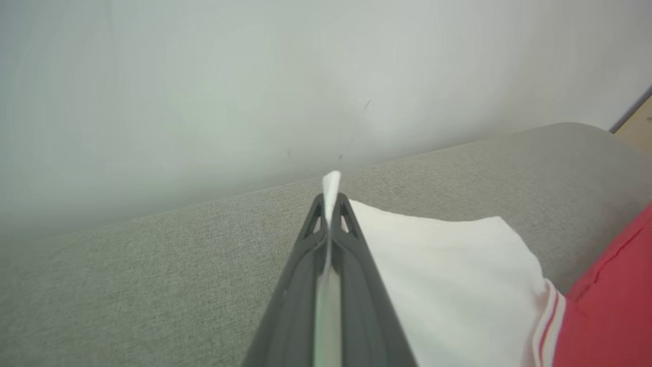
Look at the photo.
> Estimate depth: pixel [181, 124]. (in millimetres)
273 millimetres
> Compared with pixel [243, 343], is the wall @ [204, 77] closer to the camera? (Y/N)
N
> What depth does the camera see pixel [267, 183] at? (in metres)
0.379 metres
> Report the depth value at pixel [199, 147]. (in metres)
0.300 metres
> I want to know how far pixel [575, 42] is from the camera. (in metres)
0.460 metres
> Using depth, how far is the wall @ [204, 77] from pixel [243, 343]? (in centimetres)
24.8 centimetres
